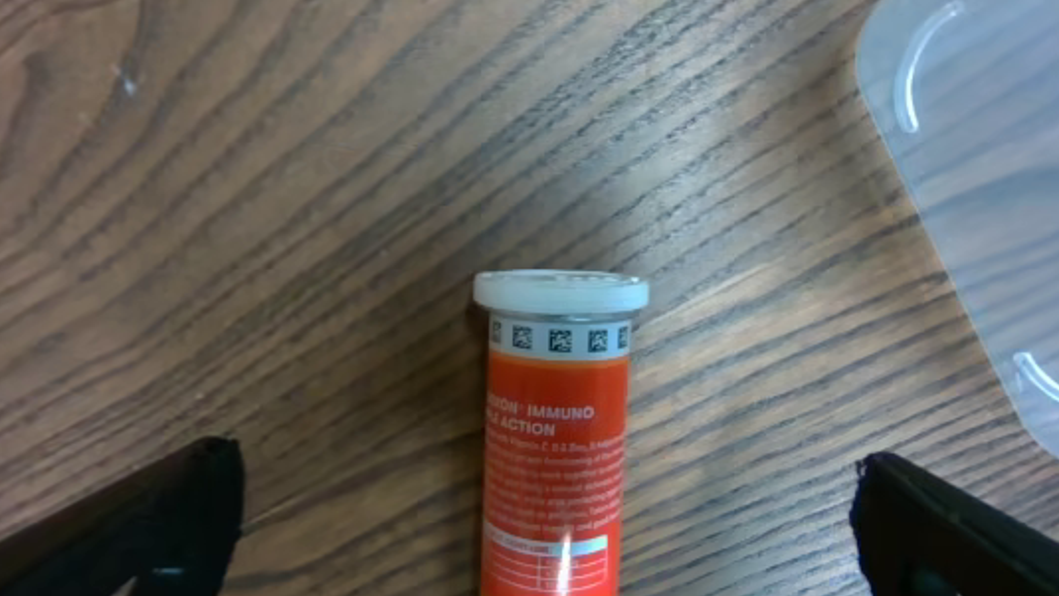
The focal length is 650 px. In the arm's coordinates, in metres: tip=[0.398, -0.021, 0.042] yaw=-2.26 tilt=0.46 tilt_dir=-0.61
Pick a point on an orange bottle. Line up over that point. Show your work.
Orange bottle: pixel (565, 311)
Spot straight below the gripper: (545, 435)
Gap right in the image ≈ 0.004 m
Gap up in the image ≈ 0.022 m
Image right, in the arm's axes = (cos(yaw), sin(yaw)) = (cos(-2.26), sin(-2.26)) = (-0.636, -0.772)
Image up, in the arm's axes = (-sin(yaw), cos(yaw)) = (0.772, -0.636)
Move = gap right × image right + gap up × image up = 0.004 × (-0.636, -0.772) + 0.022 × (0.772, -0.636) = (0.014, -0.017) m
Target = tip + move = (0.398, -0.021) + (0.014, -0.017) = (0.412, -0.038) m
Length of the move = √(0.014² + (-0.017)²) = 0.022 m
Already lined up (within 0.02 m)? 0.022 ≥ 0.02, so no
